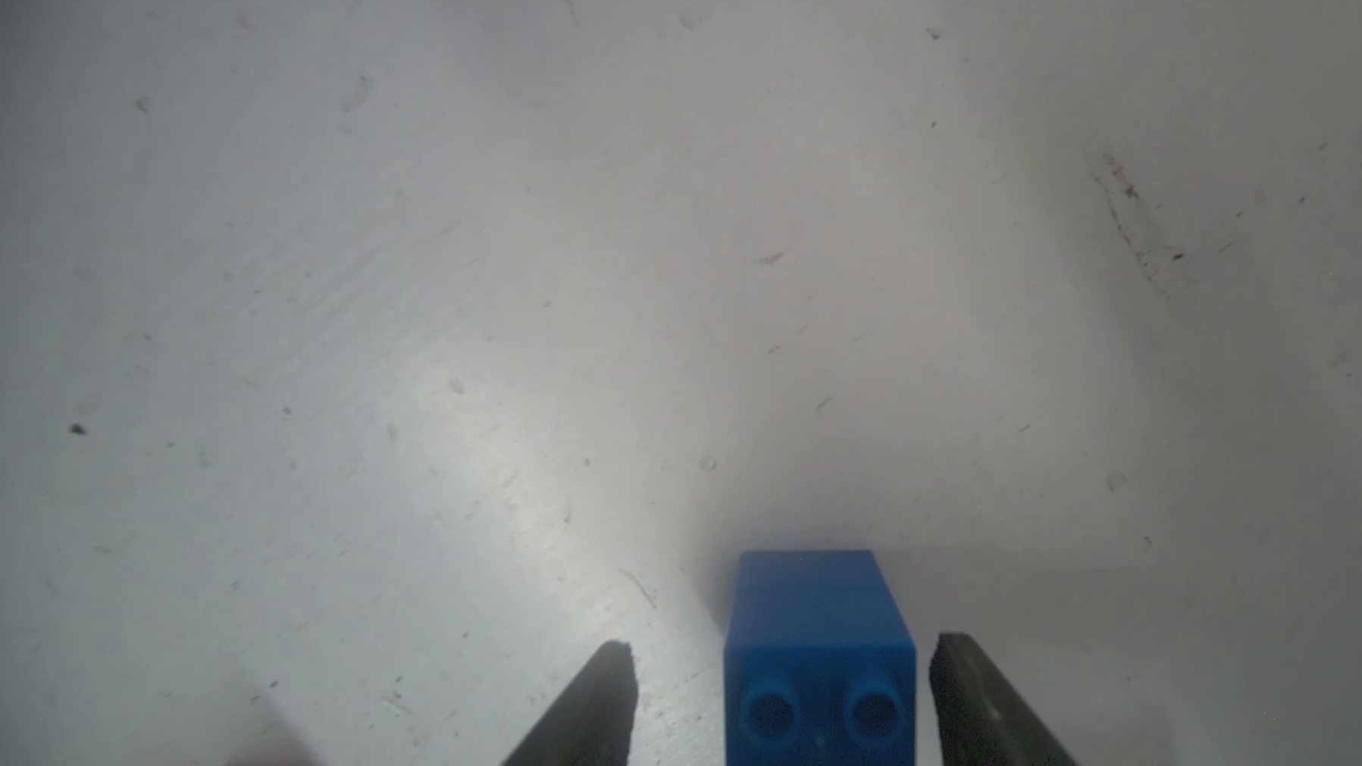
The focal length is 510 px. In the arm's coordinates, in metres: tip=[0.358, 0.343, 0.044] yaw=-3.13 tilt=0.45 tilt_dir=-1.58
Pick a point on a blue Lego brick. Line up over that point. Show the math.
Blue Lego brick: at (818, 681)
Where the gripper would land: (755, 653)
Offset right in the image: about 0.010 m
Offset up in the image: about 0.002 m
Image right, in the arm's axes = (cos(yaw), sin(yaw)) = (cos(-3.13), sin(-3.13)) = (-1.000, -0.012)
Image up, in the arm's axes = (-sin(yaw), cos(yaw)) = (0.012, -1.000)
Move = offset right * image right + offset up * image up = 0.010 * (-1.000, -0.012) + 0.002 * (0.012, -1.000) = (-0.010, -0.002) m
New position = tip + move = (0.358, 0.343) + (-0.010, -0.002) = (0.348, 0.341) m
Distance to move = sqrt((-0.010)^2 + (-0.002)^2) = 0.010 m
Lined up to begin with (within 0.02 m)? 0.010 < 0.02, so yes
